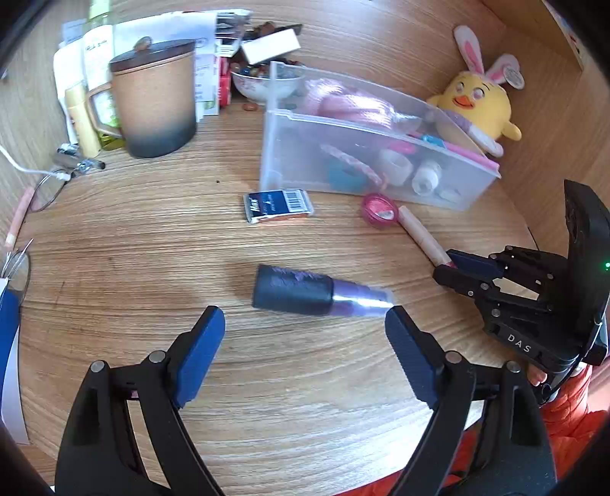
* **the black cap overall length:** 43 millimetres.
* **lens-to-black cap distance:** 126 millimetres.
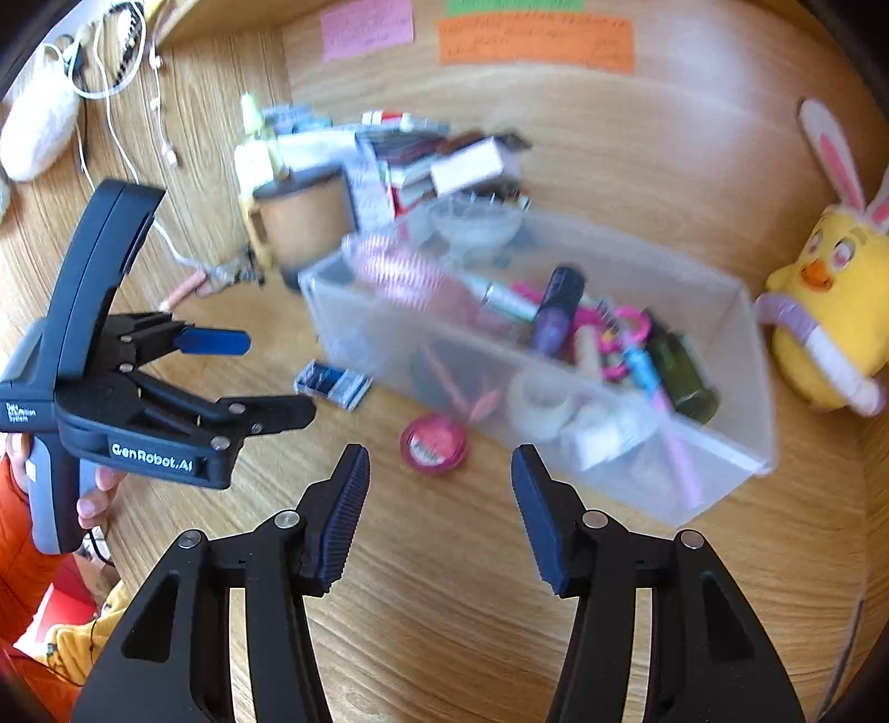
* **lens-to-green bottle distance:** 159 millimetres.
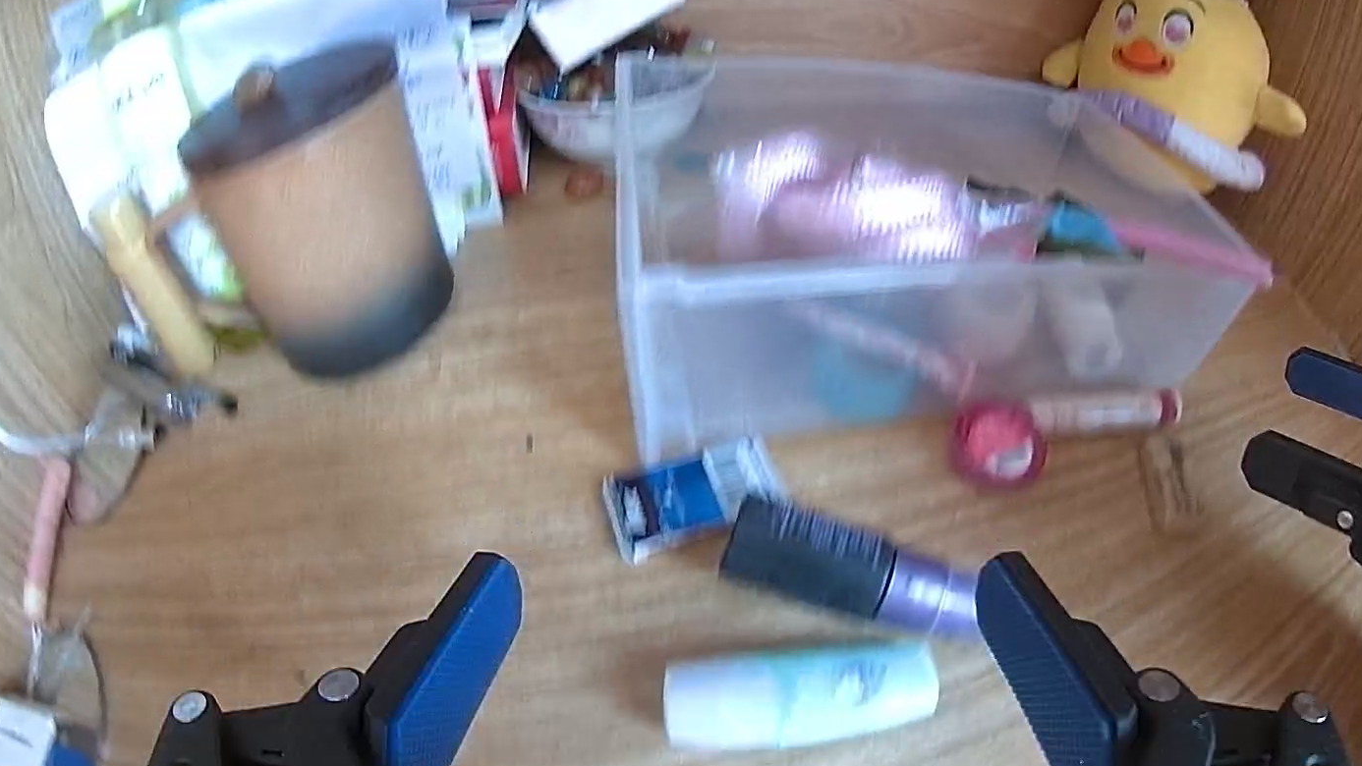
* **lens-to-white tube at (802, 705) distance:** 135 millimetres.
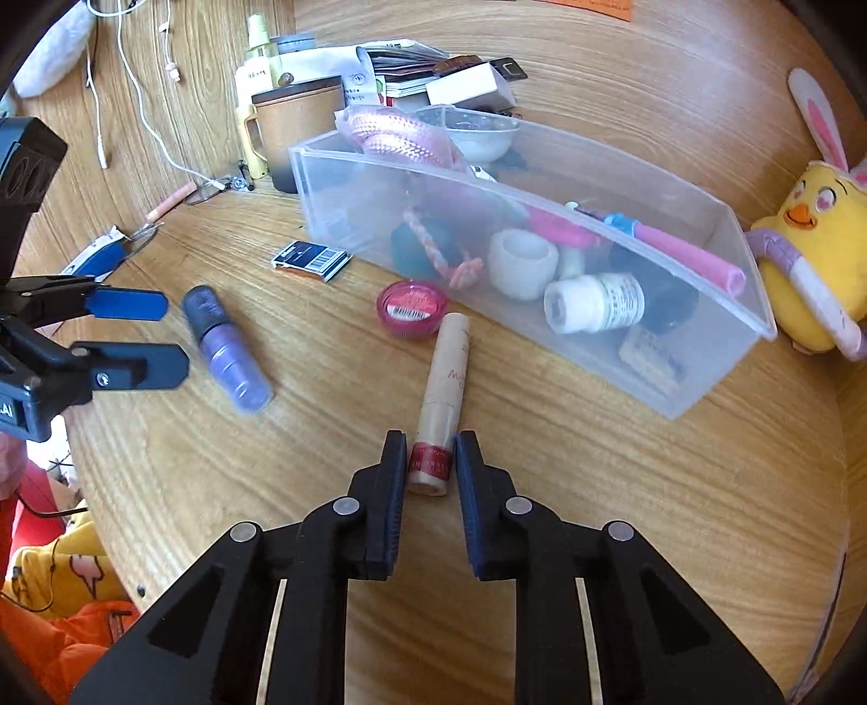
* **lens-to-dark blue staple box distance:** 200 millimetres.
